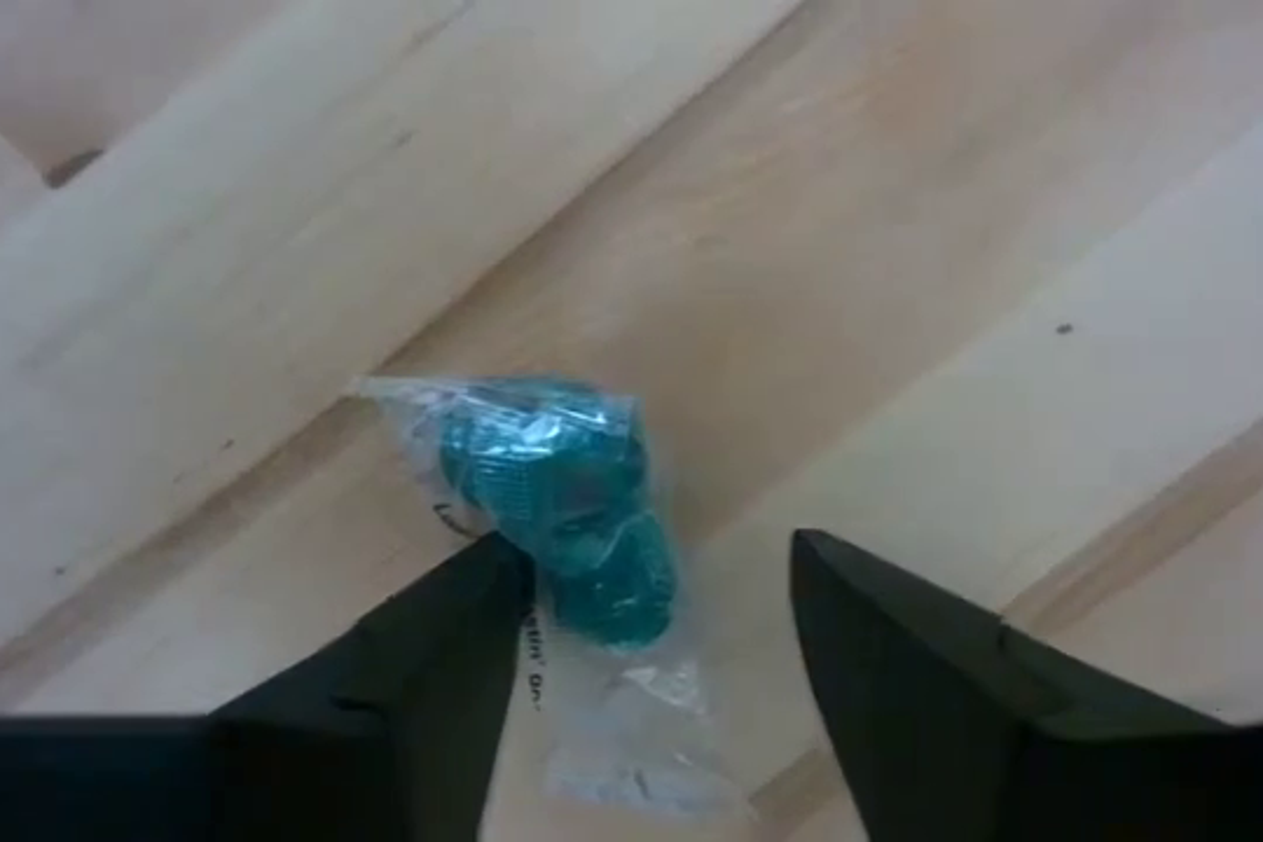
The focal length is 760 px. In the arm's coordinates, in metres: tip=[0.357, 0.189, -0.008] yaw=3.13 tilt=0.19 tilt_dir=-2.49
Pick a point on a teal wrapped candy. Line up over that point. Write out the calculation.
Teal wrapped candy: pixel (562, 506)
Spot straight below the gripper: (656, 560)
Error right in the image ≈ -0.015 m
Error up in the image ≈ 0.013 m
Image right, in the arm's axes = (cos(yaw), sin(yaw)) = (cos(3.13), sin(3.13)) = (-1.000, 0.012)
Image up, in the arm's axes = (-sin(yaw), cos(yaw)) = (-0.012, -1.000)
Move = error right × image right + error up × image up = -0.015 × (-1.000, 0.012) + 0.013 × (-0.012, -1.000) = (0.015, -0.013) m
Target = tip + move = (0.357, 0.189) + (0.015, -0.013) = (0.372, 0.176) m
Distance to move = √(0.015² + (-0.013)²) = 0.01985 m
Lined up to begin with (within 0.02 m)? 0.01985 < 0.02, so yes
